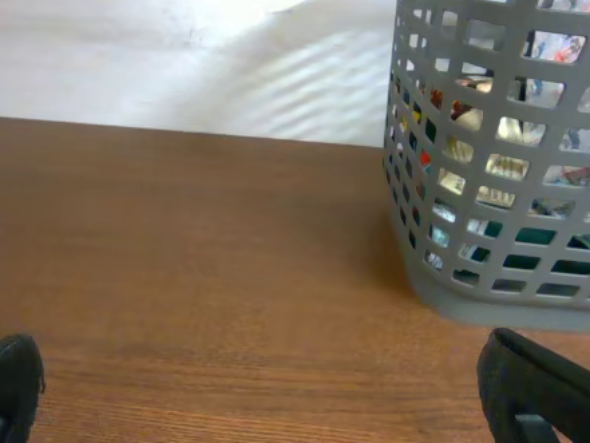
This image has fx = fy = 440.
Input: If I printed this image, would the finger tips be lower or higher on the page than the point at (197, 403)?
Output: higher
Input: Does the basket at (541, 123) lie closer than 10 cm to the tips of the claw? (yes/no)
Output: no
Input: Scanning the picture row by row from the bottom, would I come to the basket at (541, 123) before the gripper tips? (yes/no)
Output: no
